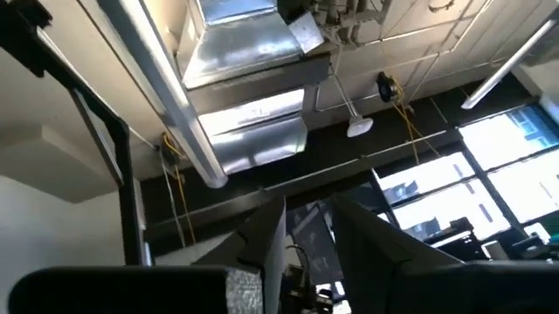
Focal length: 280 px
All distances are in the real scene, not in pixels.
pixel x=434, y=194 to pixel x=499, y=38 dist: 214 cm.
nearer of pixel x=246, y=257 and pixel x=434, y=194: Pixel x=246, y=257.
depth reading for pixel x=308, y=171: 404 cm.
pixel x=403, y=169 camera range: 398 cm.
